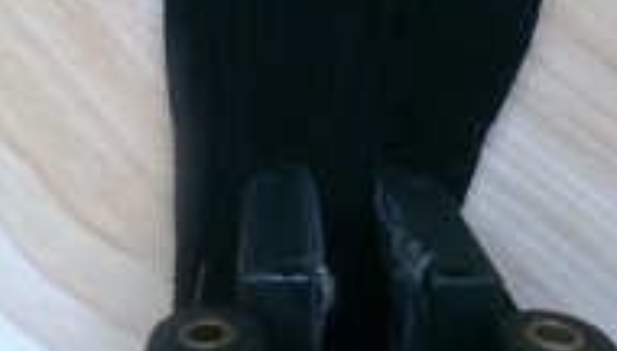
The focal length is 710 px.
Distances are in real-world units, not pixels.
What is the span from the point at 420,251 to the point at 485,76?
37mm

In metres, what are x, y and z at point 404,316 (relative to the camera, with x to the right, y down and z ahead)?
(0.010, 0.016, 0.078)

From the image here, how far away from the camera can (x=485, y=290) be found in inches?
2.89

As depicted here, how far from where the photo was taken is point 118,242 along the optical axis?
11.4cm

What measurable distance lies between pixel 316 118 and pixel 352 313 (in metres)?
0.03

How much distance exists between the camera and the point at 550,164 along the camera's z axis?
4.78 inches

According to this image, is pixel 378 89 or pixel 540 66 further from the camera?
pixel 540 66

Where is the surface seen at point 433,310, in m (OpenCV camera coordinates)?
(0.013, 0.014, 0.074)

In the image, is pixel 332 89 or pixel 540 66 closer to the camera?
pixel 332 89

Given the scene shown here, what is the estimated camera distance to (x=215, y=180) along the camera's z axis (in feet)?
0.32

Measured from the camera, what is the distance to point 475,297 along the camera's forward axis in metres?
0.07

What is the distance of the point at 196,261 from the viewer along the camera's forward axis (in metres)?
0.10

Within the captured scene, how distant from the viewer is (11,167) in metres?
0.12

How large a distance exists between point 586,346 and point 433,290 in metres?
0.01

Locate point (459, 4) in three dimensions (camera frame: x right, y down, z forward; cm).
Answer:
(2.2, -2.5, 10.5)

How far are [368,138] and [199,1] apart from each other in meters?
0.03

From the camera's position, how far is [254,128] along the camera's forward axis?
10.0 centimetres

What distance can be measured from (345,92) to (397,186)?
17mm

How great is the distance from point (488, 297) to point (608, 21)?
7.8 centimetres

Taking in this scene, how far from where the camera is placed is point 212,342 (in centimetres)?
6.9
